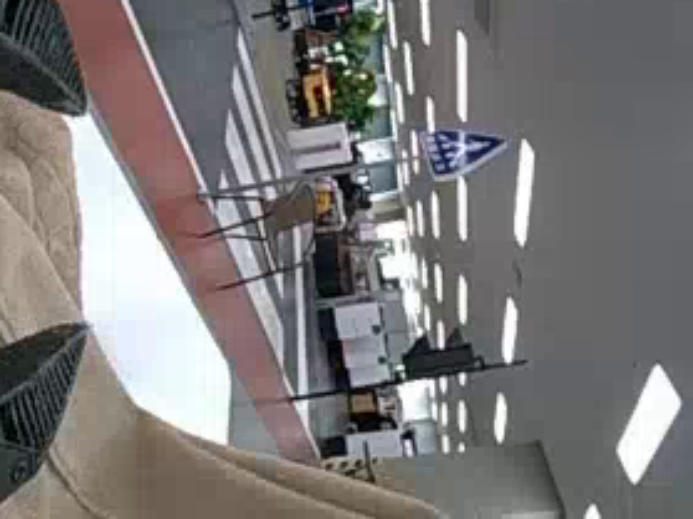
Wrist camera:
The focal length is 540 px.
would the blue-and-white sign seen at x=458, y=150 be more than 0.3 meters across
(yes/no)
yes

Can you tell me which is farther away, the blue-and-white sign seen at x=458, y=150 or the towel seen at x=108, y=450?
the blue-and-white sign

